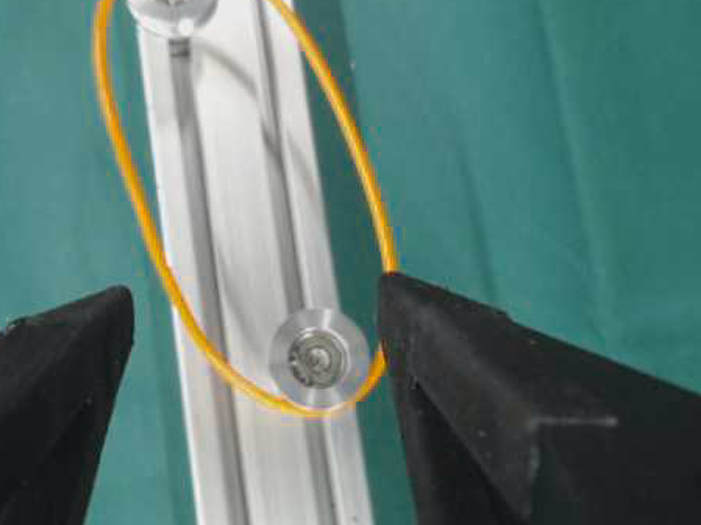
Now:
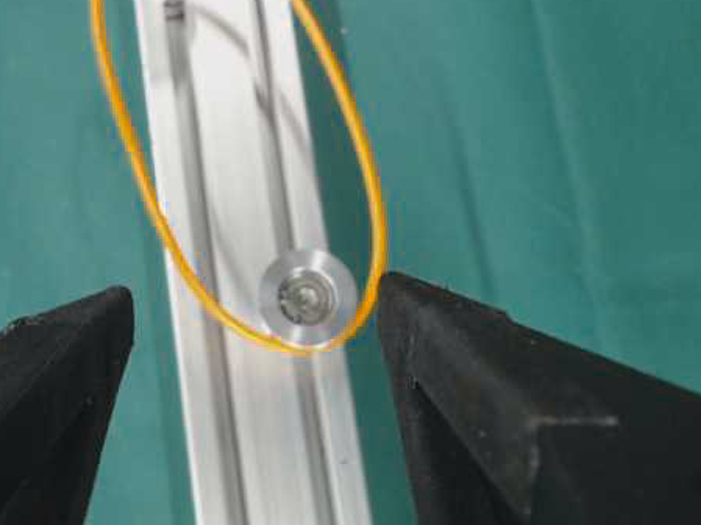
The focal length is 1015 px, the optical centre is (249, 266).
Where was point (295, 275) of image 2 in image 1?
[307, 335]
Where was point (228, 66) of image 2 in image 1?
[234, 103]
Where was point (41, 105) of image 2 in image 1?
[41, 142]
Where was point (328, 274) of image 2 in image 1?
[340, 334]
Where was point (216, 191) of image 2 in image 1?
[223, 238]
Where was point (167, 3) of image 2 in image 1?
[172, 42]
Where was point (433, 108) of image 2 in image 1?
[443, 146]
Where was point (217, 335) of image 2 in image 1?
[226, 392]
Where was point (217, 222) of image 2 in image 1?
[224, 270]
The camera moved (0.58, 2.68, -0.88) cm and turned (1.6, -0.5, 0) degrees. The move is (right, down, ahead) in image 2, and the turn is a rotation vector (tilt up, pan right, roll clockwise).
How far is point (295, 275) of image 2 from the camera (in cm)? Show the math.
In image 1: (307, 335)
Lens distortion: small
Corrected for the turn = (307, 335) rotated by (-1.6, 0.5, 0) degrees = (316, 364)
Disparity in y = 364 - 275 = 89 px
Pixels from centre = 364 - 266 = 98 px
Depth = (focal length * move down - pixels from centre * move ahead) / disparity = (1015 * 2.68 - 98 * (-0.88)) / 89 = (2720.2 - (-86.24)) / 89 = 2806.44 / 89 = 31.5 cm
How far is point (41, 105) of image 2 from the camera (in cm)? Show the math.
In image 1: (41, 142)
Lens distortion: small
Corrected for the turn = (41, 142) rotated by (-1.6, 0.5, 0) degrees = (51, 171)
Disparity in y = 171 - 105 = 66 px
Pixels from centre = 171 - 266 = -95 px
Depth = (focal length * move down - pixels from centre * move ahead) / disparity = (1015 * 2.68 - (-95) * (-0.88)) / 66 = (2720.2 - 83.6) / 66 = 2636.6 / 66 = 39.9 cm
